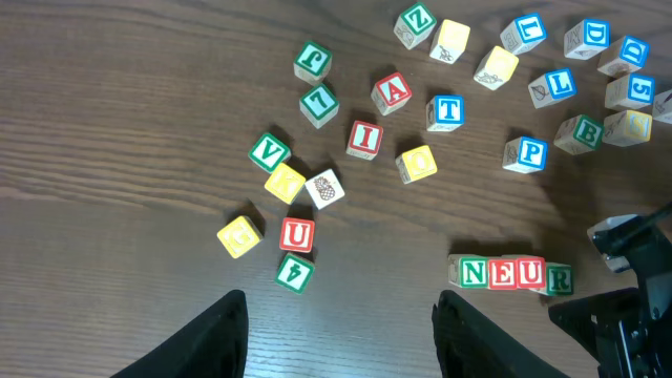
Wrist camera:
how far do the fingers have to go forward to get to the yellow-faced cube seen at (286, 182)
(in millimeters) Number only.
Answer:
230
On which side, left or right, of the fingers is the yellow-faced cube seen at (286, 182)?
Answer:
left
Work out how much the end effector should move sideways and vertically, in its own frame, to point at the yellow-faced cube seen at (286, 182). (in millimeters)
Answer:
left: 51; down: 68
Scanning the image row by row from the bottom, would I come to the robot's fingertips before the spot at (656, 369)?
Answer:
no
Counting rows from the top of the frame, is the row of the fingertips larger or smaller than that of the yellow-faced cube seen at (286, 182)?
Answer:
larger
